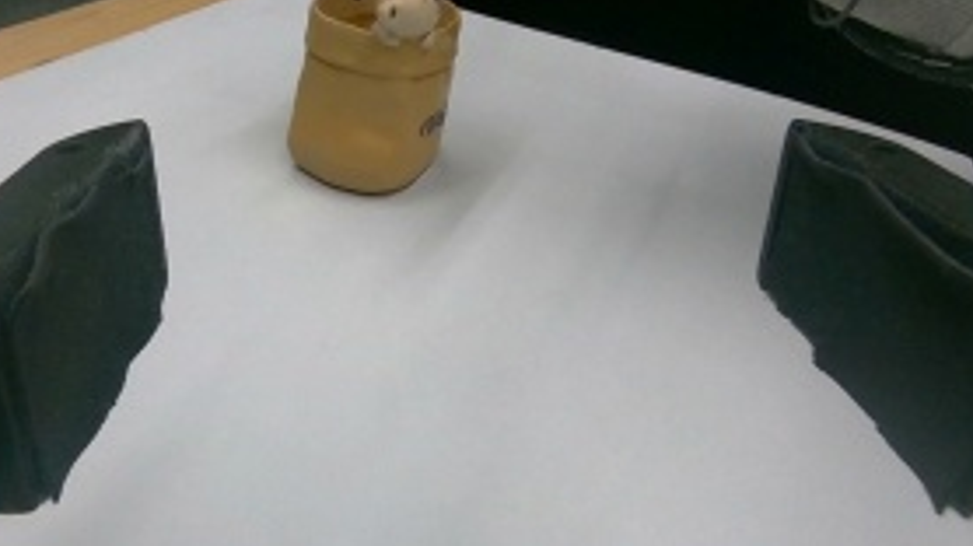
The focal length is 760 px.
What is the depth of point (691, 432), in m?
0.263
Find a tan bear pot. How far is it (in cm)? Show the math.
Location: (376, 85)
Opposite edges: (302, 76), (447, 101)
Span in pixels = √((447 − 302)² + (101 − 76)²) = 147 px
Real span ≈ 6.8 cm
Depth = focal length × real span ÷ span in pixels = 760 × 6.8 ÷ 147 = 35.2 cm
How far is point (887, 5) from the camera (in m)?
0.312
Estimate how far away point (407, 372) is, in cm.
27.0
